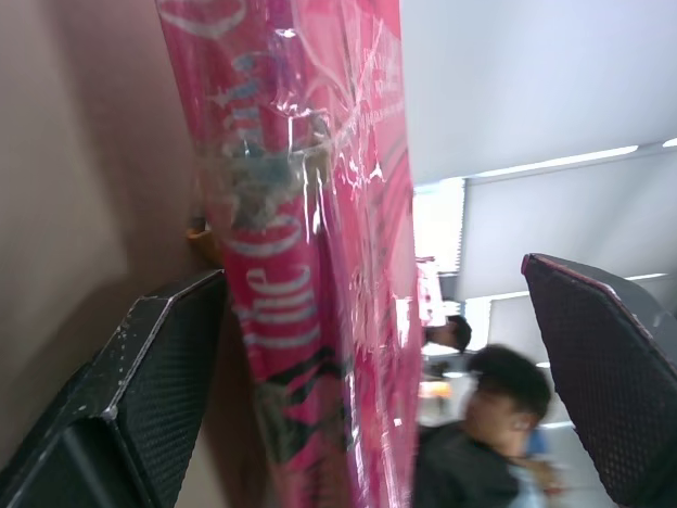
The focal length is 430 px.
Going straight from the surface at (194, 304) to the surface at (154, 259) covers 0.022 m.
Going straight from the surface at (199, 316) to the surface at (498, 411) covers 0.958 m.
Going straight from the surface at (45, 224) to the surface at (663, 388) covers 0.099 m.
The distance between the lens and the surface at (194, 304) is 0.081 m.
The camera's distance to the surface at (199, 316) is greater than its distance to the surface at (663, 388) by 0.024 m.
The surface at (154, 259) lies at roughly 0.096 m from the camera.
